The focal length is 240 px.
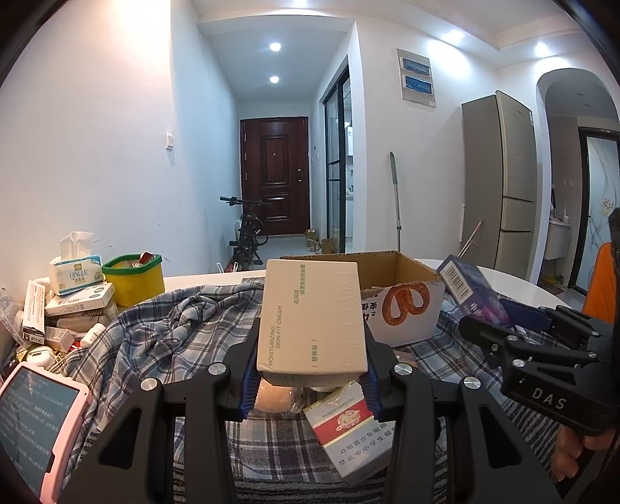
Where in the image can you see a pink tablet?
[37,426]

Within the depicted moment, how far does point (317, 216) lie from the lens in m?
3.74

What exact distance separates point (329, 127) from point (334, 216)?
3.981 feet

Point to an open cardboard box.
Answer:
(402,306)

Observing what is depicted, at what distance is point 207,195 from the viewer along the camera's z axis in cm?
195.4

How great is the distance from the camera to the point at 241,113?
11.309 ft

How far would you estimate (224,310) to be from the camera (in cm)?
38.1

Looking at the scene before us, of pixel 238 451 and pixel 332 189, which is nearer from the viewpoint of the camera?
pixel 238 451

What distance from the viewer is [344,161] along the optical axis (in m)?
2.42

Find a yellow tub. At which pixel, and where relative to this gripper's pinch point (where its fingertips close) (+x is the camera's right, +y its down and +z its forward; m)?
(133,279), offset (-0.340, 0.000, 0.239)

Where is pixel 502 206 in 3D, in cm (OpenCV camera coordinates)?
(138.9, -39.6, 126.7)

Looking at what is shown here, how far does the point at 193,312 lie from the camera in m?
0.34

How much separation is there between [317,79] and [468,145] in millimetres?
2168

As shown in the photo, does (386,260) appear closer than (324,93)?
Yes

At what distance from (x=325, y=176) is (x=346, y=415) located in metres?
3.28

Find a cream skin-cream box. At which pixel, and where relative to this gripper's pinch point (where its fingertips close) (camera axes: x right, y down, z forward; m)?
[311,317], offset (0.001, -0.013, -0.039)

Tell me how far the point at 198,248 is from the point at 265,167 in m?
2.65

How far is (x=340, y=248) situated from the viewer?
2806 millimetres

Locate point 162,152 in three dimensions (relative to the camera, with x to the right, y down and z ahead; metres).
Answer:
(-0.810, -0.599, 1.025)

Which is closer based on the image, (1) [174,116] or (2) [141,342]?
(2) [141,342]

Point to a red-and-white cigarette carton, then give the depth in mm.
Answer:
(349,434), 140 mm

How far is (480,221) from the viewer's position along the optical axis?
59.56 inches

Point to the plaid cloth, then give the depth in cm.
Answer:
(167, 333), 29.3 cm
